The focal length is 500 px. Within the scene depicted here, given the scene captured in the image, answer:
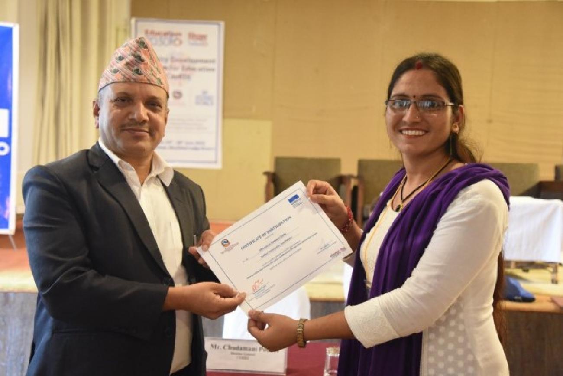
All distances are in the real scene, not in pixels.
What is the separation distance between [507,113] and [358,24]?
2167 millimetres

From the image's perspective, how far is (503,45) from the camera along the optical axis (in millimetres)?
6070

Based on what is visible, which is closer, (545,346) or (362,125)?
(545,346)

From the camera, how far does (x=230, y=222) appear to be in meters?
6.20

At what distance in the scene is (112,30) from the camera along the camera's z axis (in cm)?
572

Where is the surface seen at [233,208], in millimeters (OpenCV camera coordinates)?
(-618, 260, 6340)

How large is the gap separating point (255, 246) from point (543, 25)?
604 cm

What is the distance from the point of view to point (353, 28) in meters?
6.11

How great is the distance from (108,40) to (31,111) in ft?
4.03

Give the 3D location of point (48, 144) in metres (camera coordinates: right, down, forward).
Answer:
(-2.41, -0.45, 5.12)

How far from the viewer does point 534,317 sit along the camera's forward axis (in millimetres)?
2680

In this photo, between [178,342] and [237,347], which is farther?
[237,347]

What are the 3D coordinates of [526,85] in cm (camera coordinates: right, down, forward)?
(303, -127, 612)

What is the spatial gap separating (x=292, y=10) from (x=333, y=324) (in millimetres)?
5470

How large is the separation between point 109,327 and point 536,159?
244 inches

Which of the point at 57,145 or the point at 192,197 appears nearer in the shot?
the point at 192,197

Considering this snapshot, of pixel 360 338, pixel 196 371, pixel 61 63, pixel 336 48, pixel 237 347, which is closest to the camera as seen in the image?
pixel 360 338

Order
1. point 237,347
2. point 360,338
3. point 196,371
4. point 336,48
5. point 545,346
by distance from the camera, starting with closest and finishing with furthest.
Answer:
1. point 360,338
2. point 196,371
3. point 237,347
4. point 545,346
5. point 336,48

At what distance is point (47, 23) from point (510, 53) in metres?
5.31

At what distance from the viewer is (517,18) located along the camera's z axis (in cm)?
602

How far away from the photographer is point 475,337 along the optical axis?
3.84ft

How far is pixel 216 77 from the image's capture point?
20.2ft

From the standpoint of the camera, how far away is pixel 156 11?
240 inches
